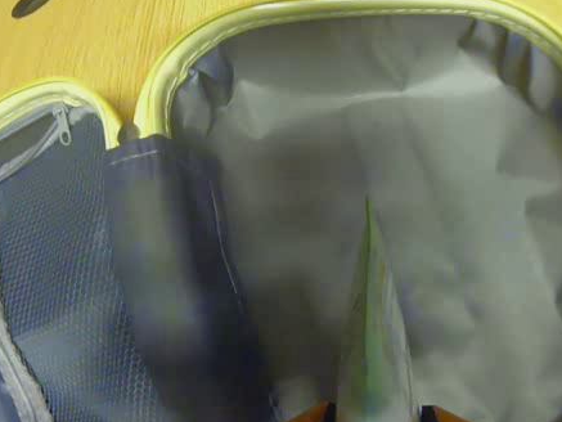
**What's the range from the camera to point (53, 337) in cm?**
19.1cm

**Based on this photo, what's the distance between point (162, 18) and point (183, 268) in cm?**
23.7cm

**From where this photo was taken, how far away is point (162, 18) in cm?**
28.1cm

**depth of point (252, 387)
Give it in cm.**
16.1cm

**Can you see whether point (84, 187) or point (183, 268) is farther from the camera?**
Point (84, 187)

